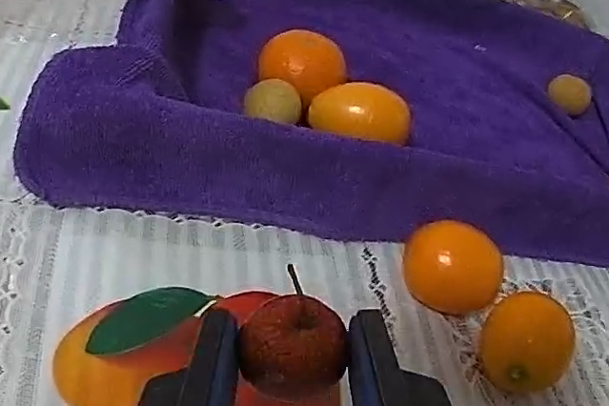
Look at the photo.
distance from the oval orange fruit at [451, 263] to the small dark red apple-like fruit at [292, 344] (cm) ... 9.3
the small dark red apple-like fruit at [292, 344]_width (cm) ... 2.2
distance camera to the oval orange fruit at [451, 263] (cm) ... 18.6
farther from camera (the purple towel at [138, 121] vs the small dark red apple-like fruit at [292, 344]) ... purple towel
